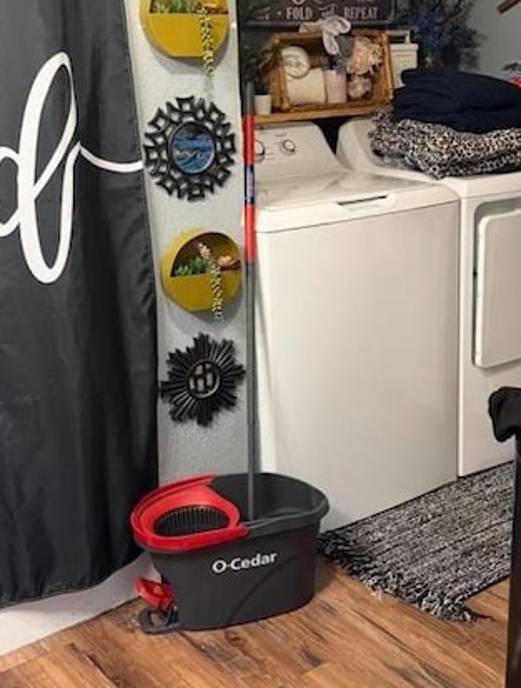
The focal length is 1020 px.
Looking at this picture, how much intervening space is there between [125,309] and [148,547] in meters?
0.54

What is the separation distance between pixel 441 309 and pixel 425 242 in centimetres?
21

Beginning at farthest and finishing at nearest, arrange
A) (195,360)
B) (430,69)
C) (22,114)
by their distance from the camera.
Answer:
(430,69) → (195,360) → (22,114)

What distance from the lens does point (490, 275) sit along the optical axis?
292 cm

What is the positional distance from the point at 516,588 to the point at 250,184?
44.6 inches

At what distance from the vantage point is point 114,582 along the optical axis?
2.57 m

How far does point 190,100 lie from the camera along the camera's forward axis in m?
2.38

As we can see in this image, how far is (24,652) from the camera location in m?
2.43

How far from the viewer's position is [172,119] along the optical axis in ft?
7.79

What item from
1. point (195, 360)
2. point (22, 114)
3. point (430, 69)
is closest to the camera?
point (22, 114)

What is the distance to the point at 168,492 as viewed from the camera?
2502mm

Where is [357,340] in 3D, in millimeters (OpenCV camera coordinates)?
(260, -9, 2730)

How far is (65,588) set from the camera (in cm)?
241

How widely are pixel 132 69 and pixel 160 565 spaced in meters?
1.13

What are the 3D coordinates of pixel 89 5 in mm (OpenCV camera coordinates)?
(-366, -726, 2207)

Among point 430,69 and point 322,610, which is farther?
point 430,69

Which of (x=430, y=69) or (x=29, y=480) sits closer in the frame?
(x=29, y=480)

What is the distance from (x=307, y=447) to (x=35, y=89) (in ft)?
3.77

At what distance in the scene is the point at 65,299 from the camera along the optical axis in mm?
2235

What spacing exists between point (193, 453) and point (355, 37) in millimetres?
1524

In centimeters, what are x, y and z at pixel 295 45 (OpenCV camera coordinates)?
(11, -94, 321)

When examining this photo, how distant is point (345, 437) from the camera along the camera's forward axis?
9.14 feet

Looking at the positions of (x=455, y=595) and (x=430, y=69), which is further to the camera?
(x=430, y=69)
